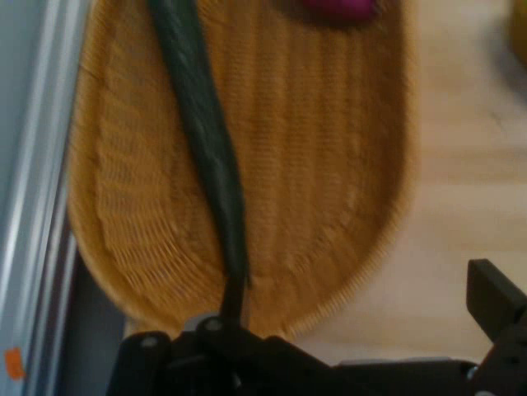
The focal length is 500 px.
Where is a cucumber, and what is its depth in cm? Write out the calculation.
Location: (176, 18)
Edge pixels: (188, 142), (227, 131)
Size in pixels = sqrt((227 - 188)**2 + (142 - 131)**2) = 41 px
Physical size ~ 3.2 cm
Depth = focal length * physical size / size in pixels = 500 * 3.2 / 41 = 39.0 cm
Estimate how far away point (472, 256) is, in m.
0.35
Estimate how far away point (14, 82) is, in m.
0.50
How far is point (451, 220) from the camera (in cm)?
35.7
